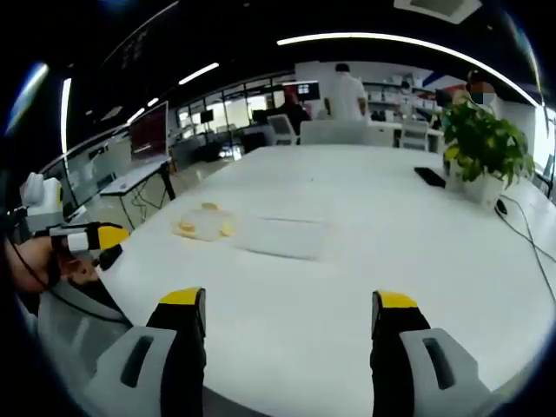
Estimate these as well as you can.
Compared with the surface at (x=350, y=144), the surface at (x=239, y=152) is farther from the lens by 362.1 centimeters.
Between the surface at (x=350, y=144) and the surface at (x=221, y=326), the distance is 115.7 centimeters.
The actual distance between the surface at (x=189, y=275) and the surface at (x=329, y=181) is close to 47.2 centimeters.
Measured from the camera, the surface at (x=189, y=275) is 28.9 centimeters away.
